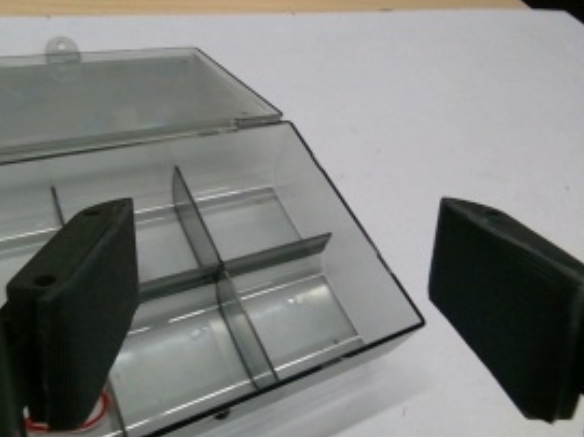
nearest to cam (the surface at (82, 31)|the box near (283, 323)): The box near (283, 323).
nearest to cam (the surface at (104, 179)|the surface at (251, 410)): The surface at (251, 410).
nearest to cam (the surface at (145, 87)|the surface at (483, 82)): The surface at (145, 87).
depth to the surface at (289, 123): 9.6 inches.
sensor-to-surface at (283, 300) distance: 9.0 inches.
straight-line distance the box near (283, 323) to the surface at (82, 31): 9.6 inches.
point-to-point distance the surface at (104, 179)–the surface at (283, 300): 4.1 inches.
